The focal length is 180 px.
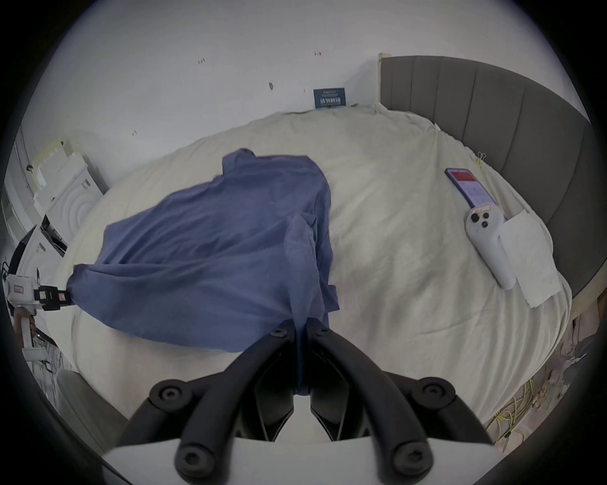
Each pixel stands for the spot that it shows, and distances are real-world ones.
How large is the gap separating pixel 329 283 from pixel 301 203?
4.87 inches

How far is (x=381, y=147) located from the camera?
352 millimetres

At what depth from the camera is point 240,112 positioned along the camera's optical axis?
79.9 cm

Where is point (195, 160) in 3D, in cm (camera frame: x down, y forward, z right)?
(-29.3, 52.1, -38.3)

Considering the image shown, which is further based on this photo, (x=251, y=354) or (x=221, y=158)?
(x=221, y=158)

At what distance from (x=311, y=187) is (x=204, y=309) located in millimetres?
227

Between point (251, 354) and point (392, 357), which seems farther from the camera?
point (392, 357)

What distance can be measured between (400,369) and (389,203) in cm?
22.2

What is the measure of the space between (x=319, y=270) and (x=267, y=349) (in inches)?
5.19

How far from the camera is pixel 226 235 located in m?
0.250

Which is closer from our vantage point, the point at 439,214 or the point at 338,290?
the point at 338,290

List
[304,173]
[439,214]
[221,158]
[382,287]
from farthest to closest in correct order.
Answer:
1. [221,158]
2. [304,173]
3. [439,214]
4. [382,287]

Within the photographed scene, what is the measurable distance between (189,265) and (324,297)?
0.189 meters

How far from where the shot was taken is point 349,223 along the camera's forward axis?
0.790ft

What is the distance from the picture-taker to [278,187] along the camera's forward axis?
0.950ft

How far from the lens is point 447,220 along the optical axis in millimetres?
215

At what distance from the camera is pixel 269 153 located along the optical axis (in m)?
0.414

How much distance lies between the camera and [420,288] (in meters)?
0.170

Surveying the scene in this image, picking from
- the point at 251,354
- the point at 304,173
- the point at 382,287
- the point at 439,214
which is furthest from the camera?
the point at 304,173

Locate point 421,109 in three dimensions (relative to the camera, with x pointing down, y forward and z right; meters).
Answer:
(-0.481, 0.432, 0.422)

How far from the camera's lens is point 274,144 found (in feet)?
1.481

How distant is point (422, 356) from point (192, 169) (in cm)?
67.4

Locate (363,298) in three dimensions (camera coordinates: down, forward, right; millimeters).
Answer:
(58, 178, 63)
